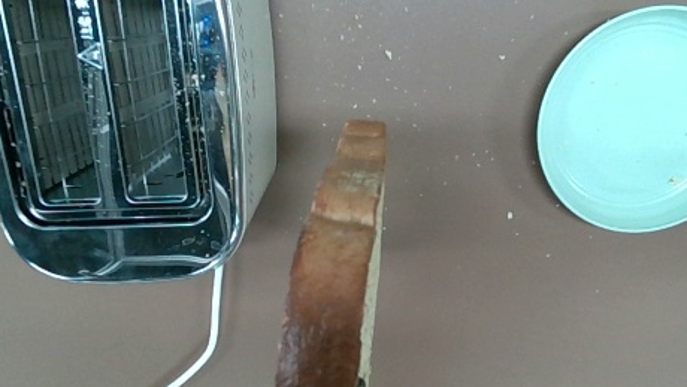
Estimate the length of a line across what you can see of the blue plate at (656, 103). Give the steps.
Real size ≈ 20.0 cm
Opposite edges: (651, 8), (651, 230)
Size in the image = 230 - 8 = 222 px
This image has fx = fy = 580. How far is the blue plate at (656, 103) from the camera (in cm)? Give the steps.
Depth = focal length · real size / size in the image = 580 · 20.0 / 222 = 52.3 cm
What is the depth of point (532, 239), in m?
0.553
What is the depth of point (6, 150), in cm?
33.2
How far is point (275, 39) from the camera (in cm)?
49.4
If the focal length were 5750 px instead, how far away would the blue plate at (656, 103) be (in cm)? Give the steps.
Depth = focal length · real size / size in the image = 5750 · 20.0 / 222 = 518.0 cm
